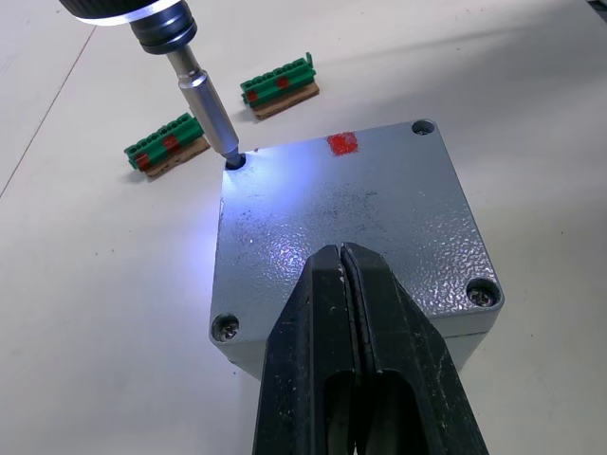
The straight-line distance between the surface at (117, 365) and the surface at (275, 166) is 11.5 cm.
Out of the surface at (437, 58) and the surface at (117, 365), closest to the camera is the surface at (117, 365).
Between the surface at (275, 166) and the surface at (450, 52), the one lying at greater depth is the surface at (450, 52).
